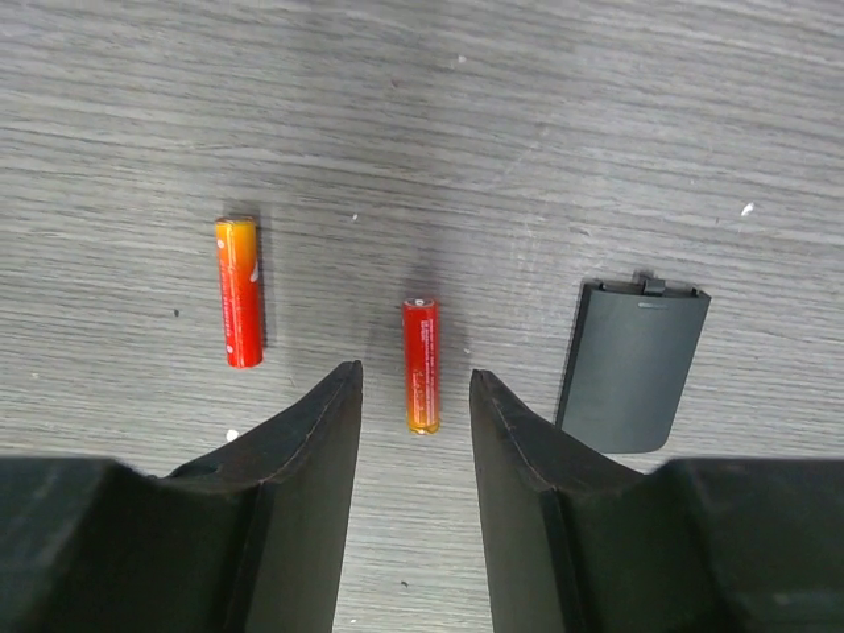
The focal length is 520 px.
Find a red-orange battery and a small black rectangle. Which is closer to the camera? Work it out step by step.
Red-orange battery: at (235, 231), depth ≈ 13.3 cm
Small black rectangle: at (637, 332), depth ≈ 15.5 cm
Compare the depths: 13.3 < 15.5
Answer: red-orange battery
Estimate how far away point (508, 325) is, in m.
0.157
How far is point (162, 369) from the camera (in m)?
0.158
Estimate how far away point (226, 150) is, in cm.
13.4
